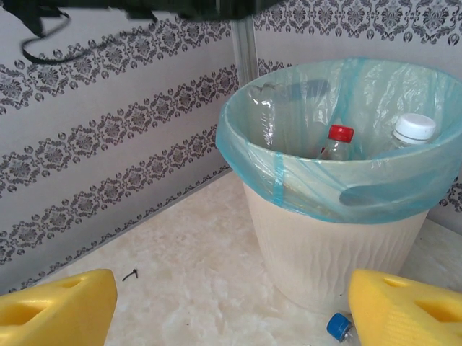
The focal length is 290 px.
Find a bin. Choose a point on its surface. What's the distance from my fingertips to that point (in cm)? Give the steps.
Where the fingertips would meet: pixel (233, 283), depth ~ 9.3 cm
Bin: pixel (329, 219), depth ~ 27.2 cm
Forward = object depth - fingertip depth = 27.2 - 9.3 = 17.9 cm
Right of the fingertips ~ 9.4 cm
Down from the fingertips ~ 0.6 cm
Distance = sqrt(forward**2 + right**2 + down**2) = sqrt(17.9**2 + 9.4**2 + 0.6**2) = 20.2 cm
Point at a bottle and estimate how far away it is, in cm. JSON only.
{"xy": [337, 149], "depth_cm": 37.3}
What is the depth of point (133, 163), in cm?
65.3
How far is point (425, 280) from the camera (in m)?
0.44
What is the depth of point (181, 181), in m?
0.76
